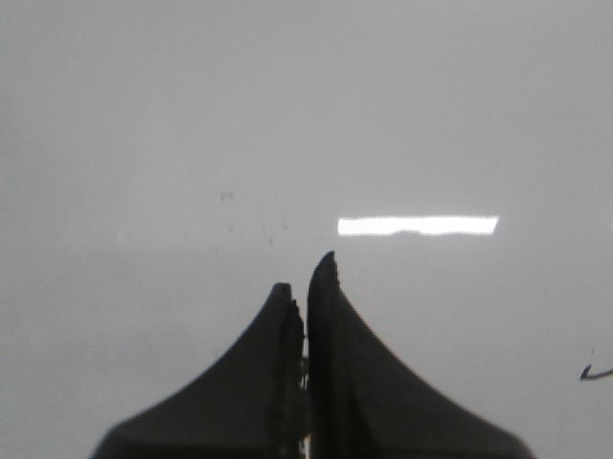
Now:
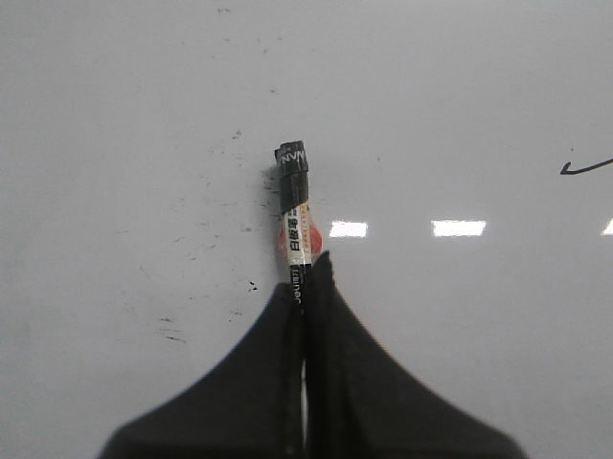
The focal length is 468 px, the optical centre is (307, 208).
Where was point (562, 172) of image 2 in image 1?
[582, 377]
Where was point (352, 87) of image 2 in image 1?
[364, 282]
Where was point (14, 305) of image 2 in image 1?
out of view
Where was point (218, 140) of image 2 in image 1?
[224, 341]
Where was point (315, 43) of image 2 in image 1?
[325, 235]
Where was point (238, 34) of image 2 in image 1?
[245, 226]
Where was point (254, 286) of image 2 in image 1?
out of view
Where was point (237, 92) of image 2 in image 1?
[243, 288]
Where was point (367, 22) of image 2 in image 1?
[379, 211]
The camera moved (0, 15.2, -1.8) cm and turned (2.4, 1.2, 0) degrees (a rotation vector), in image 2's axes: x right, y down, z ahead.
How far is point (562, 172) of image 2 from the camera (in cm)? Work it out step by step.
In image 1: (582, 377)
Lens distortion: small
Corrected for the turn = (582, 377) rotated by (-2.4, -1.2, 0) degrees = (573, 397)
Shift in y = 397 - 172 = 225 px
Pixels from centre = 397 - 208 = 189 px
Depth = (focal length * move down - pixels from centre * move ahead) / shift = (468 * 15.2 - 189 * (-1.8)) / 225 = (7113.6 - (-340.2)) / 225 = 7453.8 / 225 = 33.1 cm
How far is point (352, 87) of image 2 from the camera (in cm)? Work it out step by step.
In image 1: (364, 282)
Lens distortion: small
Corrected for the turn = (364, 282) rotated by (-2.4, -1.2, 0) degrees = (354, 302)
Shift in y = 302 - 87 = 215 px
Pixels from centre = 302 - 208 = 94 px
Depth = (focal length * move down - pixels from centre * move ahead) / shift = (468 * 15.2 - 94 * (-1.8)) / 215 = (7113.6 - (-169.2)) / 215 = 7282.8 / 215 = 33.9 cm
